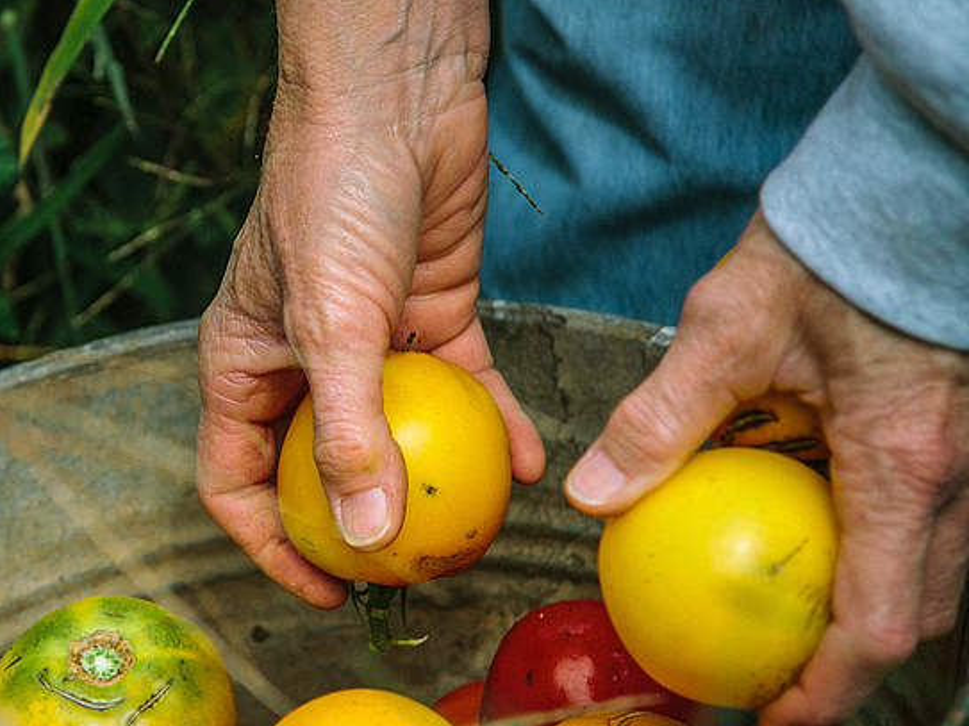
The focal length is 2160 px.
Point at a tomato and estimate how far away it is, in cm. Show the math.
Position in the image: (723, 575)
Endpoints: (679, 693), (770, 452)
Span in pixels = sqrt((770 - 679)^2 + (693 - 452)^2) = 258 px
Actual span ≈ 7.1 cm
Distance = focal length * actual span / span in pixels = 2160 * 7.1 / 258 = 59.4 cm
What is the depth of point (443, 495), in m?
0.65
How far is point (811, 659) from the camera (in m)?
0.59
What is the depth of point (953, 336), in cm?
57.3
